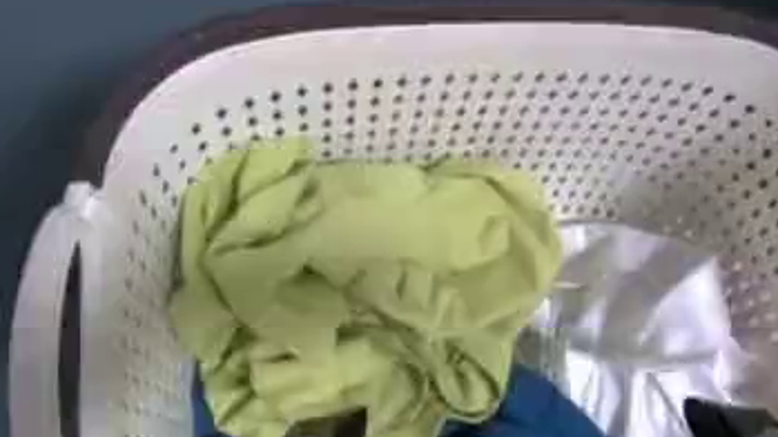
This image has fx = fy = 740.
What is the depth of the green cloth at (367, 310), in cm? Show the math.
True size ~ 19.3 cm
Opposite edges: (175, 285), (520, 331)
Apparent size = sqrt((520 - 175)**2 + (331 - 285)**2) = 348 px
Distance = focal length * true size / apparent size = 740 * 19.3 / 348 = 41.0 cm
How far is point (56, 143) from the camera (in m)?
0.533
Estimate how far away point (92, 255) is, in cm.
27.7
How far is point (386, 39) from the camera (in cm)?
33.8
